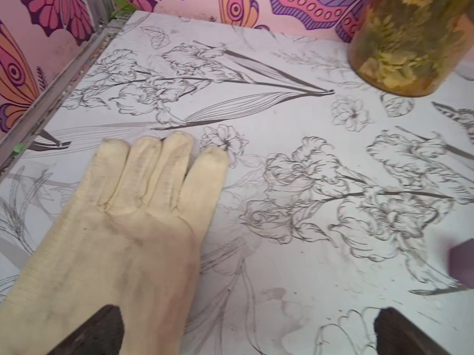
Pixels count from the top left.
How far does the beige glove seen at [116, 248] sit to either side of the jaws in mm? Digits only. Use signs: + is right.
-111
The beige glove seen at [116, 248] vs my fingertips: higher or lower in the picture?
higher
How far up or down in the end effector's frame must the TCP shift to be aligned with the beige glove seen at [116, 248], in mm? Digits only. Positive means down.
62
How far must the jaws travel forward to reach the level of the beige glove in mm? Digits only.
106
